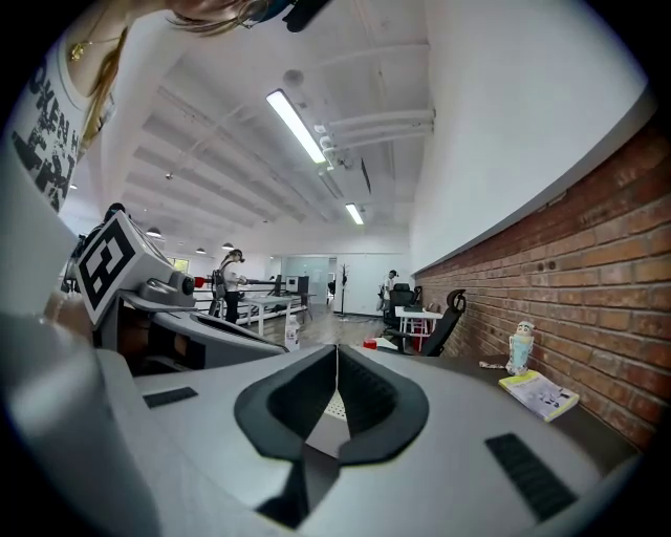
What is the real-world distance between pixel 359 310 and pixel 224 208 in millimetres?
6018

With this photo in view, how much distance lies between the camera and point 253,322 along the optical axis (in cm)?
365.0

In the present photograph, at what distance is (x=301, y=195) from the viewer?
4056mm

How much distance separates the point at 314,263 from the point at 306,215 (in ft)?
6.313

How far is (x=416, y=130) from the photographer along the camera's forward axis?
4.364 feet

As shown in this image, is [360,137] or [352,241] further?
[352,241]

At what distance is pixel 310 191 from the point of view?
403.7 centimetres

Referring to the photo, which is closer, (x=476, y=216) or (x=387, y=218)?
(x=476, y=216)

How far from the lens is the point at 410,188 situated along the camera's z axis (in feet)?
9.812

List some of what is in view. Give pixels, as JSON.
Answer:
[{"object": "red cap", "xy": [370, 345]}]

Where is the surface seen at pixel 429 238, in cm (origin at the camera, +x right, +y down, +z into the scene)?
(133.4, -42.1, 212.1)

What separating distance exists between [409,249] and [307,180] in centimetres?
353.6

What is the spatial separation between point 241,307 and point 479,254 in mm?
4702

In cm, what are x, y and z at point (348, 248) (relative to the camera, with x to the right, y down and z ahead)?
(35.8, -66.1, 538.0)

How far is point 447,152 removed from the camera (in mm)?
1064

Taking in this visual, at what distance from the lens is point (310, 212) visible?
18.144ft

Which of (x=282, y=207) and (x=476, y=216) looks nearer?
(x=476, y=216)

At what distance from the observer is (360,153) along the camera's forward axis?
2389mm
